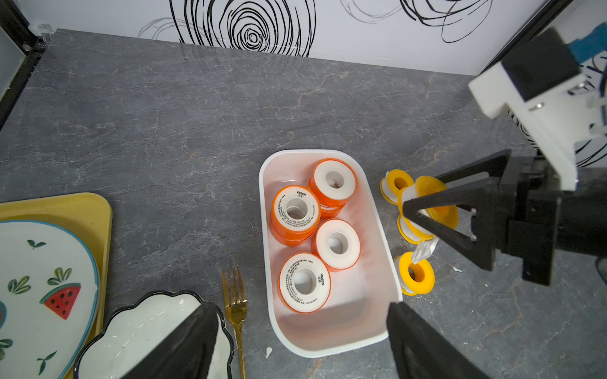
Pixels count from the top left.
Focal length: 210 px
- the gold fork forward distance from tips along the gripper's pointing direction: 127 millimetres
- left/right shift for the gold fork: left by 87 millimetres
